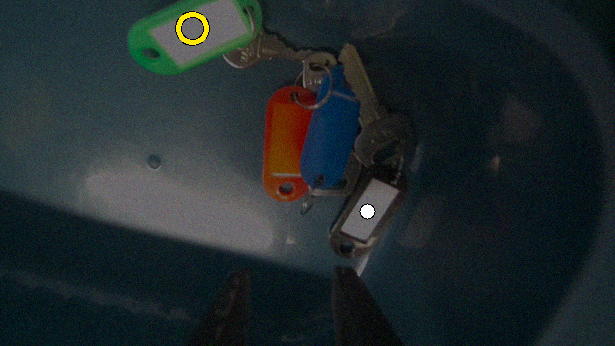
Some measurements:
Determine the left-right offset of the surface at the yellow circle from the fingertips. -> Left 3.7 centimetres.
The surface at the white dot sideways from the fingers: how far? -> Right 3.2 centimetres.
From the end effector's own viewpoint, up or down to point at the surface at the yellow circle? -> Up.
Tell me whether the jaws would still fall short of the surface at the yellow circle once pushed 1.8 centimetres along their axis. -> Yep.
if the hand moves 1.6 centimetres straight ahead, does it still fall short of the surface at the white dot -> Yep.
